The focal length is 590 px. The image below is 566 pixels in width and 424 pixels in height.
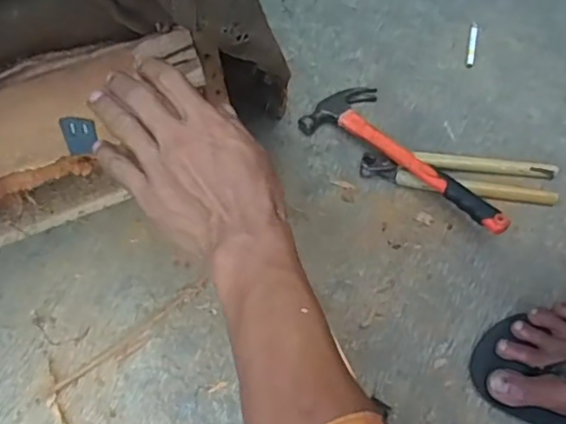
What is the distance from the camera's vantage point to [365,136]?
2.282 feet

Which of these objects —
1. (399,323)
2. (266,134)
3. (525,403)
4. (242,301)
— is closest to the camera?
(242,301)

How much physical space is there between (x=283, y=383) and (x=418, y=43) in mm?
607

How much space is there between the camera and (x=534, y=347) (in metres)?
0.575

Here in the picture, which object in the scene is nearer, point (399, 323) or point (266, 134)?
point (399, 323)

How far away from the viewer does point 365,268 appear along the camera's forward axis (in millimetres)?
645

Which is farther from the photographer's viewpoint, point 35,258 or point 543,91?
point 543,91

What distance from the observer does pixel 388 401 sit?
57.9 centimetres

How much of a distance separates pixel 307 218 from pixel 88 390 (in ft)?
0.968

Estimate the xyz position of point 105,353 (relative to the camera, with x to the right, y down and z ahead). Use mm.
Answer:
(-186, 148, 616)

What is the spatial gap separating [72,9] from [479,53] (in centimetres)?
53.6

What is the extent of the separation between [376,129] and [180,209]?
371 millimetres

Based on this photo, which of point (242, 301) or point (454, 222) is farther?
point (454, 222)

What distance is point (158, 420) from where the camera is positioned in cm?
58.6

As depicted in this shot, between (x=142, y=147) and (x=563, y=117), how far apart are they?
55.3 centimetres

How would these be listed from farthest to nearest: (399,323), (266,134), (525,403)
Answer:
(266,134), (399,323), (525,403)

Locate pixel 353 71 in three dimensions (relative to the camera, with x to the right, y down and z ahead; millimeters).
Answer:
(91, -181, 760)

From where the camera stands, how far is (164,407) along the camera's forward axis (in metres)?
0.591

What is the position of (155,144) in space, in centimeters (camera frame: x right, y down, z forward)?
(-8.5, -4.5, 39.4)

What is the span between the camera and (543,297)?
24.71 inches

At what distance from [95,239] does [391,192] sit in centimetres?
34.5

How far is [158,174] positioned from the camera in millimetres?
391

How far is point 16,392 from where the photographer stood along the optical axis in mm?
602
